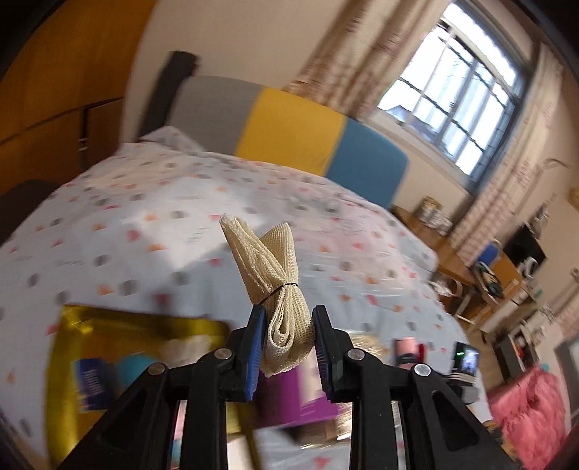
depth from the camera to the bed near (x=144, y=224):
42.4 cm
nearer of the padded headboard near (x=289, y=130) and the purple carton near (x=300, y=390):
The purple carton
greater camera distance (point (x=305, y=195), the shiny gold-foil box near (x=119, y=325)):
Point (x=305, y=195)
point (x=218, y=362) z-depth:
6.8 cm
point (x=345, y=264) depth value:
61.6 cm
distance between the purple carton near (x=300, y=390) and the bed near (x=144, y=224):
45.4 cm
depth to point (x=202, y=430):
3.9 cm
